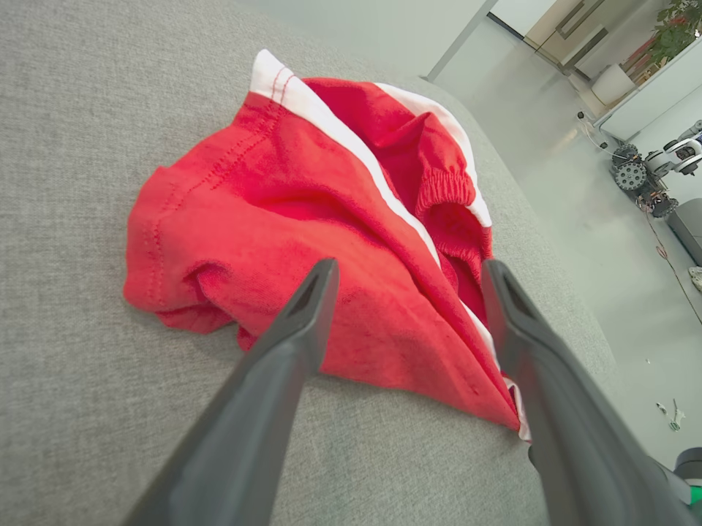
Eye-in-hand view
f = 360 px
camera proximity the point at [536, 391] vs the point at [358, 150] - The point at [536, 391]
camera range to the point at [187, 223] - 126 millimetres
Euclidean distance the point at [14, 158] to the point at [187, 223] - 76 millimetres
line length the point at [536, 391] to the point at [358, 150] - 129 millimetres
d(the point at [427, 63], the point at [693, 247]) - 2724 millimetres
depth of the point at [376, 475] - 164 millimetres
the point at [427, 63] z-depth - 726 millimetres
